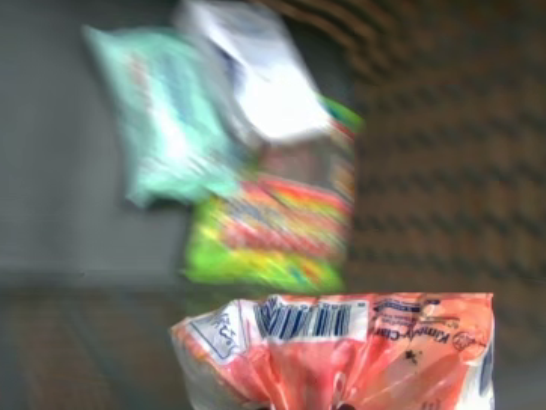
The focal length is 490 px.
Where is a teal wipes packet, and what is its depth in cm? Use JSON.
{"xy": [183, 154], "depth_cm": 35.1}
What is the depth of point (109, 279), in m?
0.352
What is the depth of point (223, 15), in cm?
35.8
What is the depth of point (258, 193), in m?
0.382
